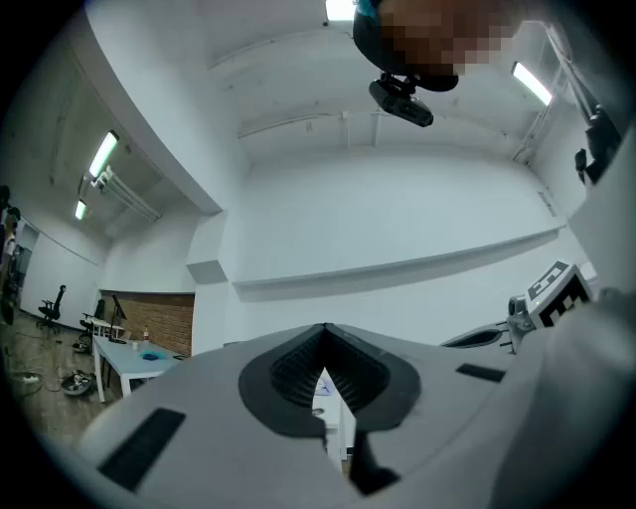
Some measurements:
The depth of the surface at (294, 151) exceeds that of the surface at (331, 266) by 62 centimeters.
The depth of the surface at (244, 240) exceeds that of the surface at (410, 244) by 24 centimeters.
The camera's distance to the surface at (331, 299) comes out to 108 centimeters.
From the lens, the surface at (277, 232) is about 123 centimeters away.
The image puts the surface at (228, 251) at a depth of 112 centimeters.
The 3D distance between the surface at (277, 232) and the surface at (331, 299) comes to 70 centimeters.
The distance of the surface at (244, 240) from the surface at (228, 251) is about 18 centimeters.
